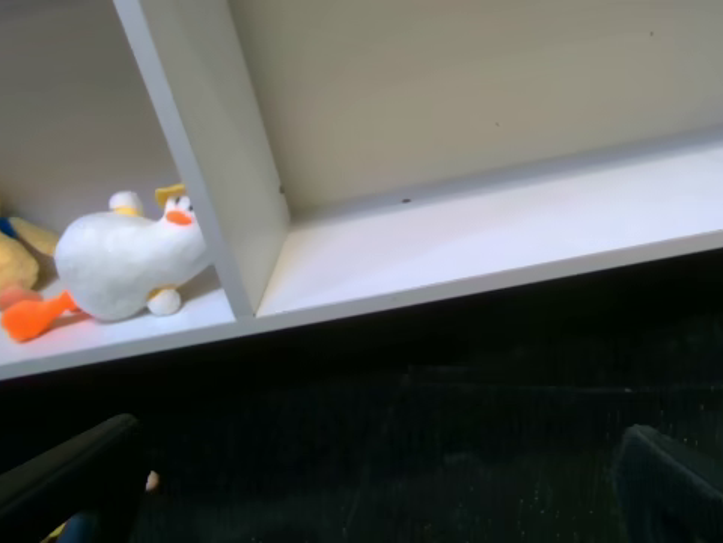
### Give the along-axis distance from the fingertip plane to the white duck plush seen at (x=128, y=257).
about 223 mm

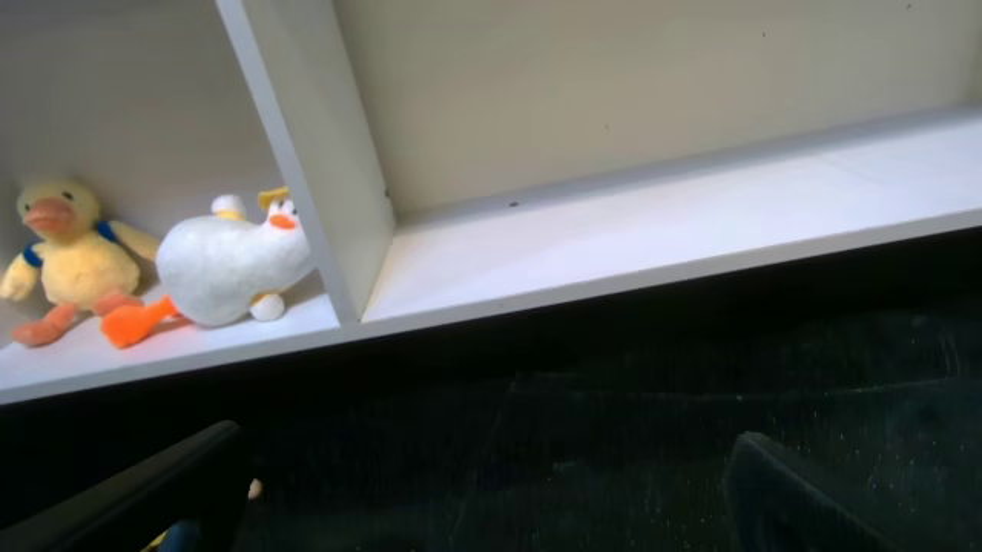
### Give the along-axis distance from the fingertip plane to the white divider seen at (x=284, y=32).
about 245 mm

